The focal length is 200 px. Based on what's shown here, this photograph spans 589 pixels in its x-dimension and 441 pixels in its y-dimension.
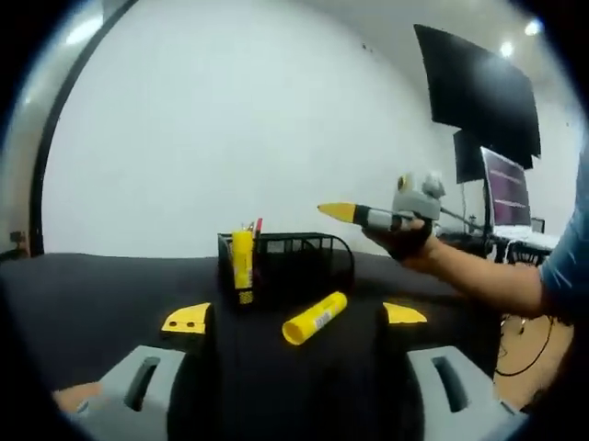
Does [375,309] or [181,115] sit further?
[181,115]

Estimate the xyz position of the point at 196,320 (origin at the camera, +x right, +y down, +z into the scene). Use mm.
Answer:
(-54, 53, 83)

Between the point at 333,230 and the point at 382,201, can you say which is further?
the point at 382,201

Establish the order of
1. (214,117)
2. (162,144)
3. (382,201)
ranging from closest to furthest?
(162,144), (214,117), (382,201)

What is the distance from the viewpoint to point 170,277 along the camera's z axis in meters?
0.339

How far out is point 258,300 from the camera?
0.283 meters

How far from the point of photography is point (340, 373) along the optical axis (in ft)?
0.420

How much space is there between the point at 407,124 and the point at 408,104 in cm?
29.3

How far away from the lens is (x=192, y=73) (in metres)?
0.487

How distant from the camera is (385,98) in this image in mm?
1122

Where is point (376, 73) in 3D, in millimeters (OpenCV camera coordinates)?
(609, -1147, 1098)

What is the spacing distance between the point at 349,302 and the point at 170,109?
73.9cm

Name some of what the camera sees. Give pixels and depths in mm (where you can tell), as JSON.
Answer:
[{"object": "yellow glue stick", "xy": [242, 265], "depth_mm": 266}, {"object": "black table", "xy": [101, 285]}, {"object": "black mesh holder", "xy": [299, 262]}, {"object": "lit screen", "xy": [504, 188]}]

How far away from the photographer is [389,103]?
3.774 ft

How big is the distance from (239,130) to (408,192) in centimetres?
59.1

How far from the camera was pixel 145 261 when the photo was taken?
42.0cm

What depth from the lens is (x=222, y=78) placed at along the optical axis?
55.6 cm

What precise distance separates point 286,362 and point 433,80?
69.4 cm
